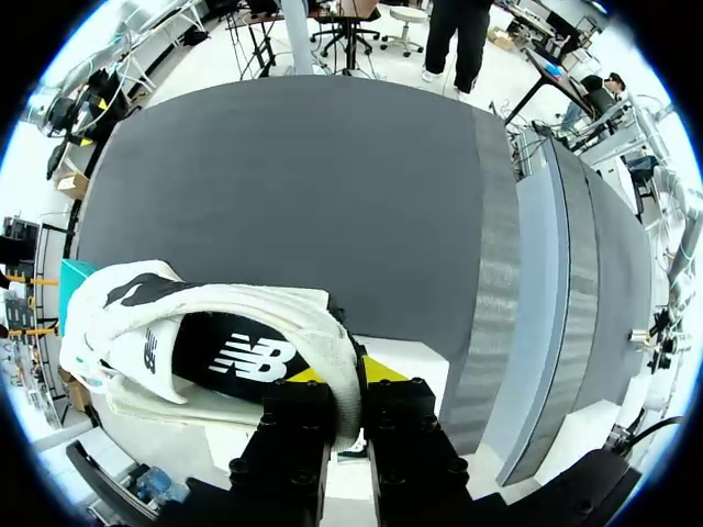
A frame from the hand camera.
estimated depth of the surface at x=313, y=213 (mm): 461
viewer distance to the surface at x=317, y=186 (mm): 467
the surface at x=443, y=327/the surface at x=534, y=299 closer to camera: surface at x=443, y=327
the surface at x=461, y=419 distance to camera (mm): 419
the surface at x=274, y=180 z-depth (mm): 468
